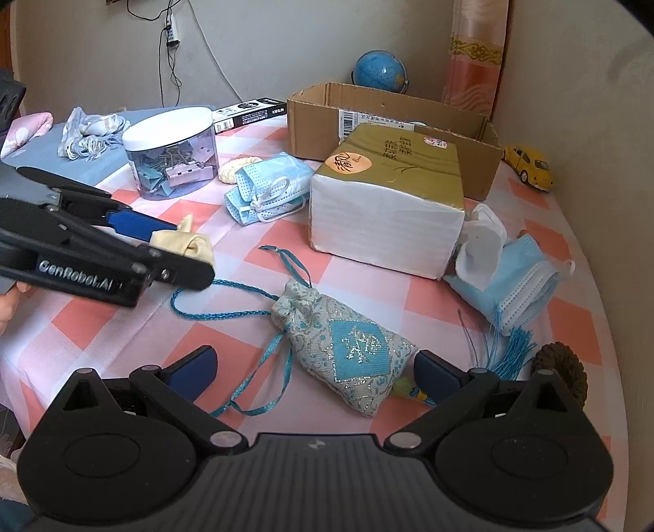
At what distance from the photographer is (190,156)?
257mm

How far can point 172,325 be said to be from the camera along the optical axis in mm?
166

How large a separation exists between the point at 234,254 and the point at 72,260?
130 mm

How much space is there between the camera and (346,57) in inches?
40.63

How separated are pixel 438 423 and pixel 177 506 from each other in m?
0.06

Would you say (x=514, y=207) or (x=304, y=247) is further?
(x=514, y=207)

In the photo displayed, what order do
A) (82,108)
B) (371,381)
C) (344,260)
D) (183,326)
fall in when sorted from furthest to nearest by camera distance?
(82,108)
(344,260)
(183,326)
(371,381)

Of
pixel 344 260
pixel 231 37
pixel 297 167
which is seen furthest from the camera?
pixel 231 37

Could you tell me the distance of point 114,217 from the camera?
0.17m

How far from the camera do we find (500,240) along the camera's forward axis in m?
0.15

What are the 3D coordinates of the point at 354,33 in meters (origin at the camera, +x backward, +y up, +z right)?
(-0.944, 1.018, 0.158)

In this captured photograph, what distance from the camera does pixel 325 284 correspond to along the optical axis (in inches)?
7.68

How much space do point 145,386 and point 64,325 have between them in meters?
0.15

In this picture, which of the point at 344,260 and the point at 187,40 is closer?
the point at 344,260

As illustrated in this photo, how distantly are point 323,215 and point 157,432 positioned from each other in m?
0.16

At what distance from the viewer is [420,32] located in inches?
33.78

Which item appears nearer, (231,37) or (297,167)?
(297,167)

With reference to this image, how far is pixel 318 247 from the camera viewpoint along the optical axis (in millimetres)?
213

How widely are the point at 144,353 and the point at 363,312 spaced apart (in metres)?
0.13

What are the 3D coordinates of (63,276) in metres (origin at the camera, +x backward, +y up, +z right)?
(-0.086, 0.002, -0.096)

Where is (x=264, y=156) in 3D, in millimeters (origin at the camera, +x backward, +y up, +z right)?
(-336, 146, -61)

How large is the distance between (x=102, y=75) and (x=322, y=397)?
7.689 feet

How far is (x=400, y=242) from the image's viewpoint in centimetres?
18.5
